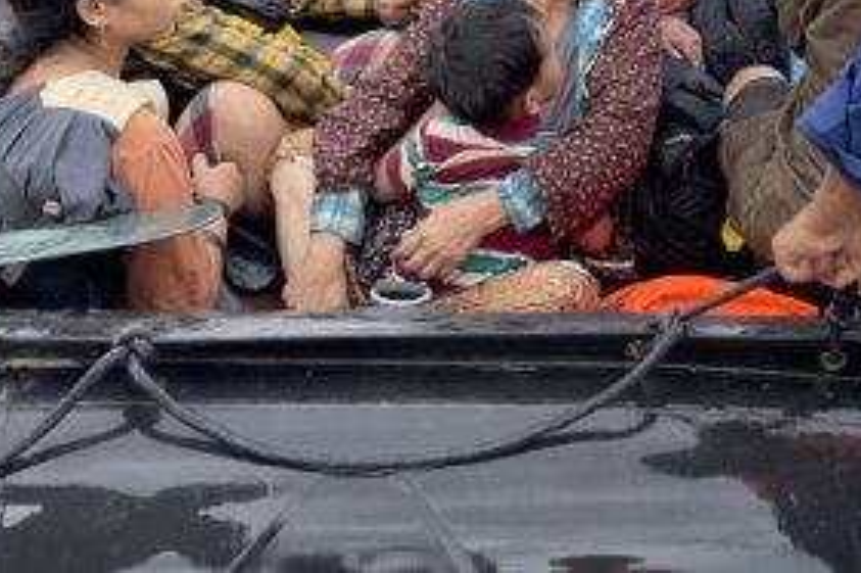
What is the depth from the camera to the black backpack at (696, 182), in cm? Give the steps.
Edge pixels: (667, 57), (704, 274)
True span across the line of sight ~ 30.2 cm
Apparent span = sqrt((704 - 667)**2 + (274 - 57)**2) = 220 px
Focal length ~ 1820 px
Depth = focal length * true span / apparent span = 1820 * 30.2 / 220 = 249.8 cm
